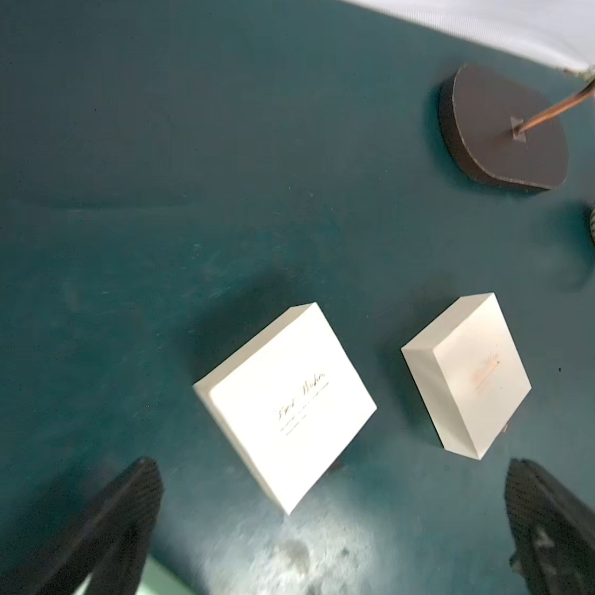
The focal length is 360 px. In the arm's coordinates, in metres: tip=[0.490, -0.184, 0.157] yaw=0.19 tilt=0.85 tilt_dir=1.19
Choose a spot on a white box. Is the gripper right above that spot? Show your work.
White box: pixel (285, 396)
Going straight down, the gripper lands at: (229, 427)
Offset right in the picture ≈ 0.031 m
Offset up in the picture ≈ 0.012 m
Picture right, in the arm's axes = (cos(yaw), sin(yaw)) = (cos(0.19), sin(0.19)) = (0.982, 0.189)
Picture up, in the arm's axes = (-sin(yaw), cos(yaw)) = (-0.189, 0.982)
Move = offset right × picture right + offset up × picture up = 0.031 × (0.982, 0.189) + 0.012 × (-0.189, 0.982) = (0.028, 0.018) m
Target = tip + move = (0.490, -0.184) + (0.028, 0.018) = (0.518, -0.166) m
Length of the move = √(0.028² + 0.018²) = 0.033 m
Lined up (within 0.02 m)? 0.033 ≥ 0.02, so no
